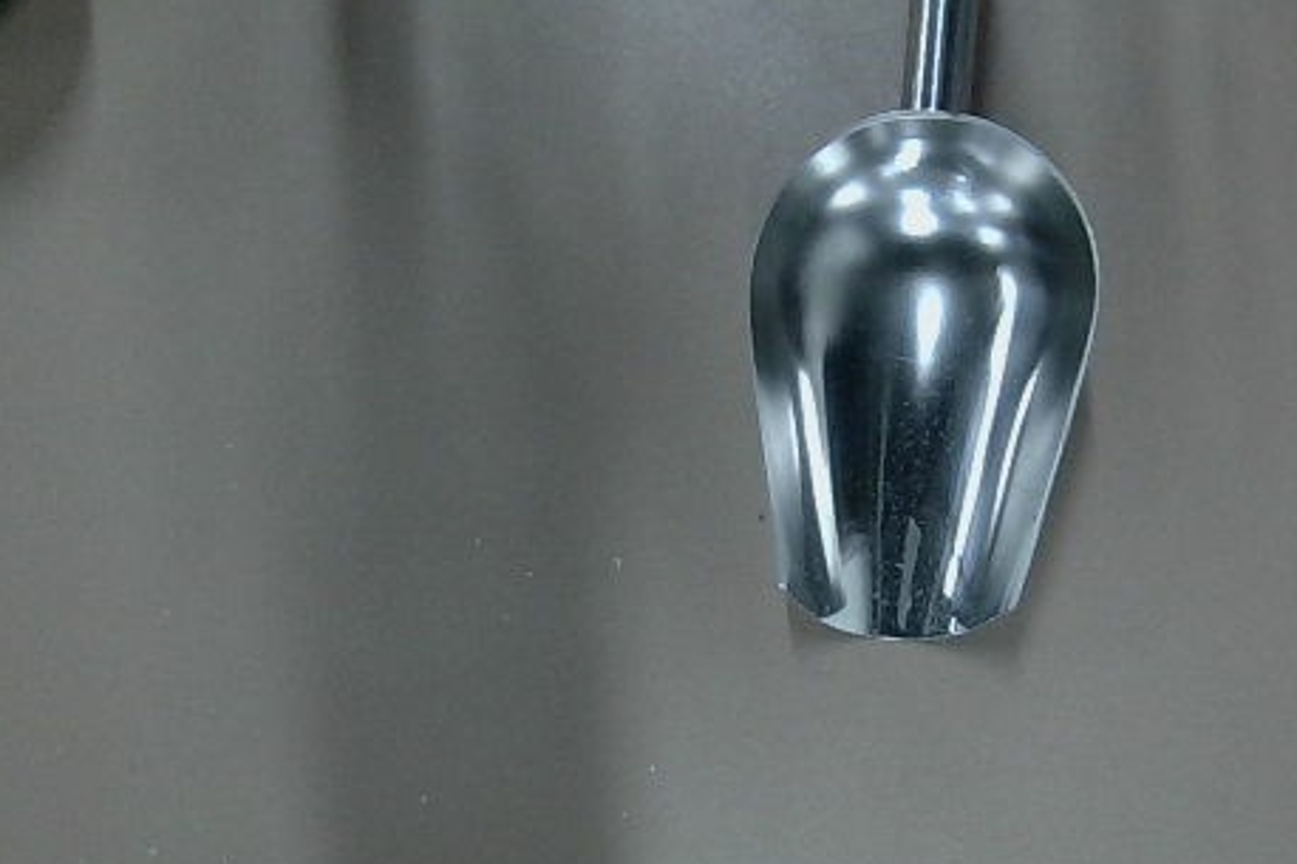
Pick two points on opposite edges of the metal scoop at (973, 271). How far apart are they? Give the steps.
Actual span: about 9.4 cm
Edge pixels: (751, 271), (1097, 271)
Apparent span = 1097 - 751 = 346 px
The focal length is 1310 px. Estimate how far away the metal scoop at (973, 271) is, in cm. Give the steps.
Depth = focal length * actual span / apparent span = 1310 * 9.4 / 346 = 35.6 cm
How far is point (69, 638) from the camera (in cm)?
40.1
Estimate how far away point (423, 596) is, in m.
0.40
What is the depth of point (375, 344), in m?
0.40
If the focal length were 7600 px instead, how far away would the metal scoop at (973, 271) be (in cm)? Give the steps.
Depth = focal length * actual span / apparent span = 7600 * 9.4 / 346 = 206.5 cm
